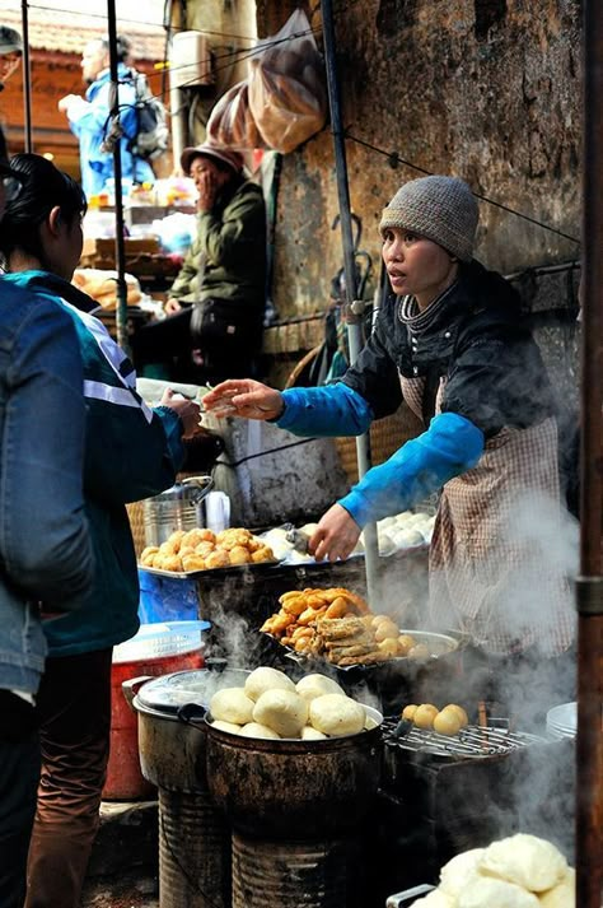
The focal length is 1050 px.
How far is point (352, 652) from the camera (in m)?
4.117
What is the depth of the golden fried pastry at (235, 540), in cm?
596.9
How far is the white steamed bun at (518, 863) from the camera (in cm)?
257.6
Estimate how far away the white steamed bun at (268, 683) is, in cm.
363.4
